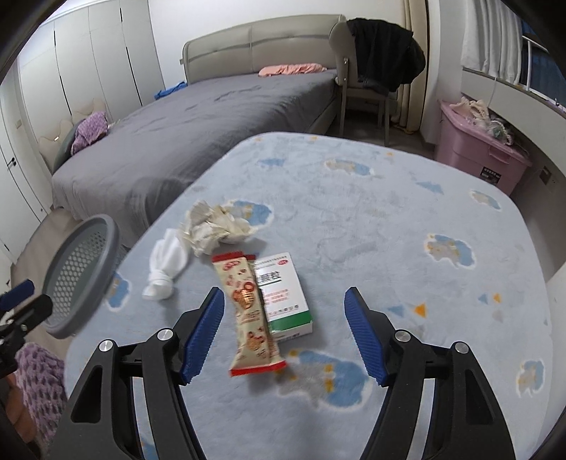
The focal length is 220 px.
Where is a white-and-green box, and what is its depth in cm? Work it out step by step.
Position in the image: (286, 294)
Opposite edges: (264, 301), (302, 291)
Size in pixels = √((302 − 264)² + (301 − 291)²) = 39 px
True size ≈ 3.6 cm
Depth = focal length × true size ÷ size in pixels = 220 × 3.6 ÷ 39 = 20.3 cm
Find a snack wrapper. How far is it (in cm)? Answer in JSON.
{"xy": [249, 311], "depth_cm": 17.6}
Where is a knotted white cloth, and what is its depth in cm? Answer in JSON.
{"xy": [166, 264], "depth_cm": 23.9}
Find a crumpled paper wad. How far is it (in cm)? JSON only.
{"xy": [217, 226], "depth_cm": 24.6}
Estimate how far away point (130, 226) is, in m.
0.426
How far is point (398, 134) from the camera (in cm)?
146.6
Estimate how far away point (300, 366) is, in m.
0.171
